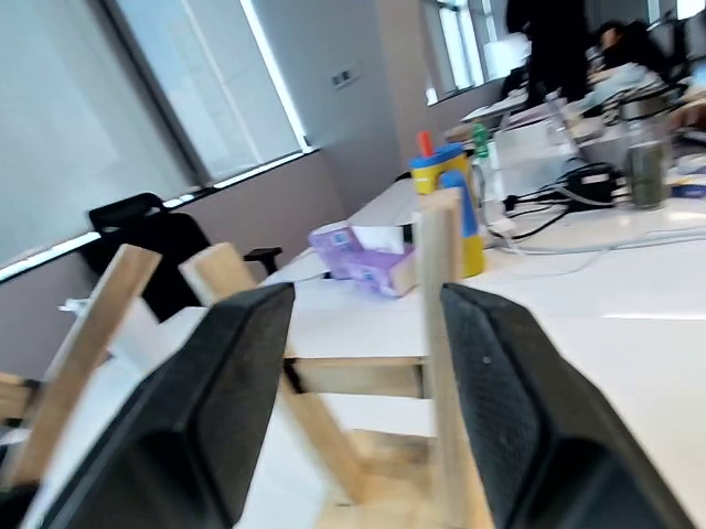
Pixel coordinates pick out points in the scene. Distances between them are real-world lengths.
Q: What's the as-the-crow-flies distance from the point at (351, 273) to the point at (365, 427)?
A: 34.3 cm
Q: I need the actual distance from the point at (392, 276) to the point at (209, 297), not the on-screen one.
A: 38.3 cm
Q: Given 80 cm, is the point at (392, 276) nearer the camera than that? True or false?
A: true
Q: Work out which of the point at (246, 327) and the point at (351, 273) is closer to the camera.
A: the point at (246, 327)
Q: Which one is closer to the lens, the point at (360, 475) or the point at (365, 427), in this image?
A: the point at (360, 475)
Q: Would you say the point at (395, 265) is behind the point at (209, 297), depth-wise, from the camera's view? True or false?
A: true
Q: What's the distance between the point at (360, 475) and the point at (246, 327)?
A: 25.5 cm
